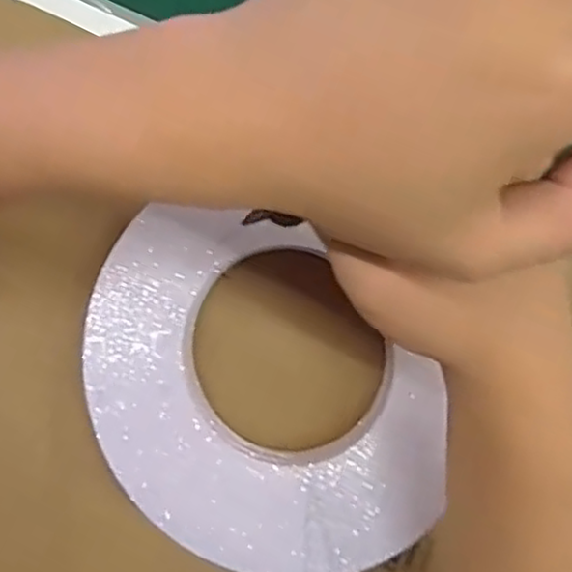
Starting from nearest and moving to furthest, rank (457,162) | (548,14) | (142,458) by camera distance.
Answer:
(548,14) < (457,162) < (142,458)

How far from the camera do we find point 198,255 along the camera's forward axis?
1.117ft

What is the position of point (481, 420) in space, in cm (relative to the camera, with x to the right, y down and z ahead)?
(6.7, 4.6, 27.2)

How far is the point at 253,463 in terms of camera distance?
0.342m

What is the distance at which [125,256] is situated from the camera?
1.100 feet

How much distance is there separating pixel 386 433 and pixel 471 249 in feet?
0.574

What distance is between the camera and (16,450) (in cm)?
38.0

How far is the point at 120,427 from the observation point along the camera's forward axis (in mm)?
330

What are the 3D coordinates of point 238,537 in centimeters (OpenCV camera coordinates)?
(-2.5, 11.2, 33.7)

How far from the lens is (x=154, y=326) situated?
33.7 centimetres

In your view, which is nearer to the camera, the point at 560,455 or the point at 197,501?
the point at 560,455

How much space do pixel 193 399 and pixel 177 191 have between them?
16.3 cm

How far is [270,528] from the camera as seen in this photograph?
33.9 centimetres

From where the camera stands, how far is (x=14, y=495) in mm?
378

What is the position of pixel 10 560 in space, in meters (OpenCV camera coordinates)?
(-0.147, 0.143, 0.373)

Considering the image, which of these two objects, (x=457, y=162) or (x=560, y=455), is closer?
(x=457, y=162)

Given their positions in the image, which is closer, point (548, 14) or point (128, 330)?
point (548, 14)

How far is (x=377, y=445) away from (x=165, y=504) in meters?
0.102

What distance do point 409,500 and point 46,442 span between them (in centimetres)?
19.1

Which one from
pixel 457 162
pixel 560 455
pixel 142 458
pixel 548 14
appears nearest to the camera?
pixel 548 14

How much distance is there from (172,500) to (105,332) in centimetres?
8.2

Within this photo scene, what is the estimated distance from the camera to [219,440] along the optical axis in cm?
34.1

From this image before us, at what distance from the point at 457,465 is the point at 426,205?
5.72 inches
